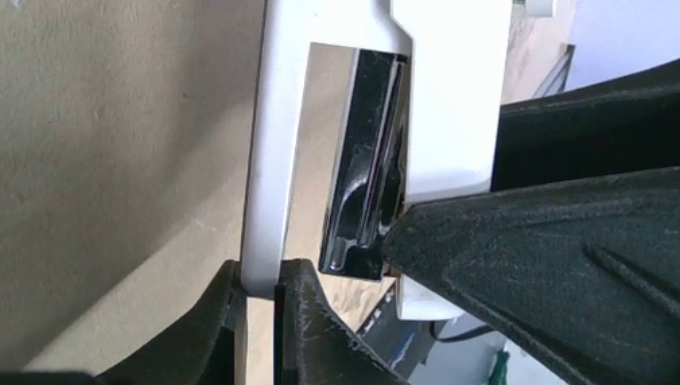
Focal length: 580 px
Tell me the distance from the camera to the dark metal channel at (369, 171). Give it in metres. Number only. 0.123
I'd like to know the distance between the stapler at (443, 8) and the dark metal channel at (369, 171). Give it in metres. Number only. 0.037
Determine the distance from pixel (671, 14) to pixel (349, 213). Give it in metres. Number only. 0.627
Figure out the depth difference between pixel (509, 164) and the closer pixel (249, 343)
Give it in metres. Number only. 0.051
